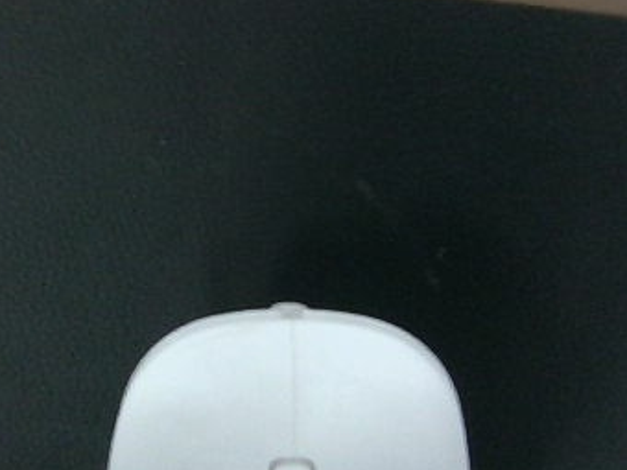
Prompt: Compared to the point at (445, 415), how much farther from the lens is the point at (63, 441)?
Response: 3.6 cm

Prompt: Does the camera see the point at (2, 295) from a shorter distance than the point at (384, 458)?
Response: no

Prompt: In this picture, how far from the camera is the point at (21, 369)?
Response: 17.1 cm

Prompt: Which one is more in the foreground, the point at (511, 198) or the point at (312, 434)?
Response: the point at (312, 434)

